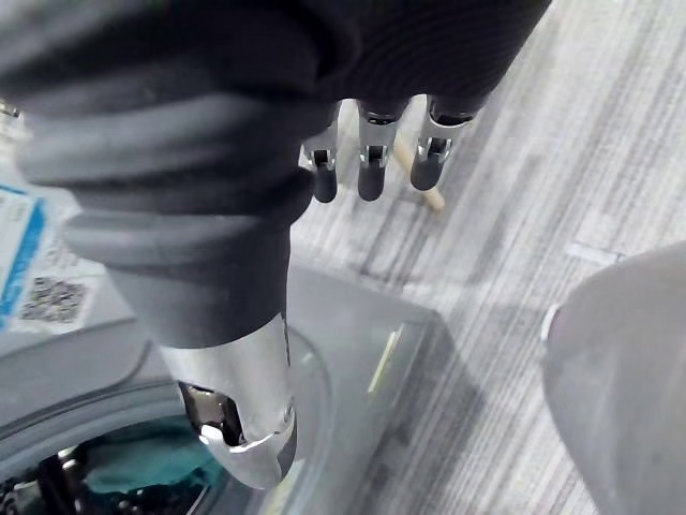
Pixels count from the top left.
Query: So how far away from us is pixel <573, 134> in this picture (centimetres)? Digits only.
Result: 50.0
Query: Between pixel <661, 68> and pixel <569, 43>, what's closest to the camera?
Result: pixel <661, 68>
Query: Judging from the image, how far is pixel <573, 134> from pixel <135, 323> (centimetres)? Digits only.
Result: 62.5
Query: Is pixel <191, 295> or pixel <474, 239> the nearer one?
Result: pixel <191, 295>
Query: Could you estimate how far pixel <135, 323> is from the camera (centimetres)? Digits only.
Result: 17.3
